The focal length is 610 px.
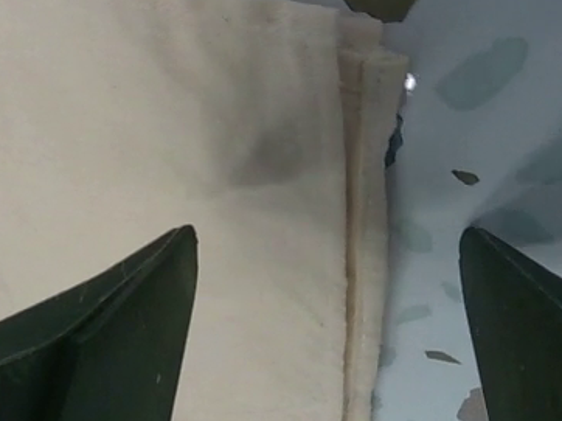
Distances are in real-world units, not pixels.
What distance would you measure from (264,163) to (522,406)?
3.28 inches

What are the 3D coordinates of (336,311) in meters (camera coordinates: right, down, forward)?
(0.017, 0.030, 0.184)

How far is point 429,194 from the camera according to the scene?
0.472ft

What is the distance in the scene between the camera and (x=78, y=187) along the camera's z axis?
0.619ft

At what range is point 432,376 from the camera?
189 millimetres

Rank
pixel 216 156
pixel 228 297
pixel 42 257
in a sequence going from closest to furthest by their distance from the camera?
pixel 216 156
pixel 228 297
pixel 42 257

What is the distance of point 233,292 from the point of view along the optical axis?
0.641ft

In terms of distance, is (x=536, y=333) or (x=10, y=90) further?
(x=10, y=90)

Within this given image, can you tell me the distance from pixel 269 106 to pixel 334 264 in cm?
5.2

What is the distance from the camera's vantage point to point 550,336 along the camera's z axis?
0.088 m

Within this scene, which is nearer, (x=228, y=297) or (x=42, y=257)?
(x=228, y=297)

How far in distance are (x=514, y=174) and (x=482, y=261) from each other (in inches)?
0.83

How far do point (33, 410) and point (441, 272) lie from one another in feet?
0.363

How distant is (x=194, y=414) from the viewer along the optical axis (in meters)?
0.258

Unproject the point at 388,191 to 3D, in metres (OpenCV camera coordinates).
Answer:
(0.026, -0.005, 0.147)

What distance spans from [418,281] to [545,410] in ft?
0.243

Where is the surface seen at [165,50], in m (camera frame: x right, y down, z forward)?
(-0.027, -0.037, 0.143)

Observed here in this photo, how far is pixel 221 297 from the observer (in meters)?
0.200

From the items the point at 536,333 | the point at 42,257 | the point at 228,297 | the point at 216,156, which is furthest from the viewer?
the point at 42,257

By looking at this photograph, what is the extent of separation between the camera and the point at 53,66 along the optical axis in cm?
16.0

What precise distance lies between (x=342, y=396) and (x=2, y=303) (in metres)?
0.139

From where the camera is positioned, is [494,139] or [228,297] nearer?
[494,139]

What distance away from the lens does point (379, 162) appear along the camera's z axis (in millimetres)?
140
